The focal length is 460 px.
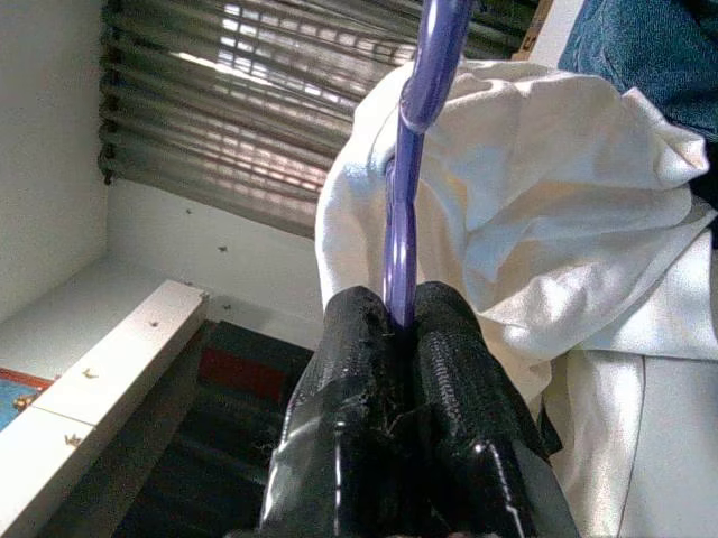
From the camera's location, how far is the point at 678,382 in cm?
20.3

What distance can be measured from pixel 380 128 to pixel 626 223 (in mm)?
142

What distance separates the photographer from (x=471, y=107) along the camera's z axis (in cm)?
14.4

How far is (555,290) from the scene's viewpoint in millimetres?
210

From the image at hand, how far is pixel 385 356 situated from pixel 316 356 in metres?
0.011

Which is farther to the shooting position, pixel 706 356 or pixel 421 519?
pixel 706 356

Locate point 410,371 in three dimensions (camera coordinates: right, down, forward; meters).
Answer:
(0.008, 0.018, 0.073)

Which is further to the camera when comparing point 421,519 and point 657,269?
point 657,269

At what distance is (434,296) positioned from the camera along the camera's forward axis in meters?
0.084

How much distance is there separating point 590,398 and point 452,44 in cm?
25.3

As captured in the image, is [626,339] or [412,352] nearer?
[412,352]

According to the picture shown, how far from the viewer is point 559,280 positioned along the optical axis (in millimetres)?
211

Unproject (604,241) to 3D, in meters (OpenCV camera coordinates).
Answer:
(0.114, -0.010, 0.210)

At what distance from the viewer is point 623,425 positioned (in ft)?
0.745

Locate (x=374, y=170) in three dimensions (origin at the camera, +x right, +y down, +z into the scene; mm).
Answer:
(4, -25, 121)

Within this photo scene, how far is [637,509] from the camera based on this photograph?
0.665ft

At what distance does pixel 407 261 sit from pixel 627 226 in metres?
0.164

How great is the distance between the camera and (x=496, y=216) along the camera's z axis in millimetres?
185

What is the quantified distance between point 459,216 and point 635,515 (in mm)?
163

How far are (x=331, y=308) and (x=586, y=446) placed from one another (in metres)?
0.232

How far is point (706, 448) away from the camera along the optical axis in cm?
17.9
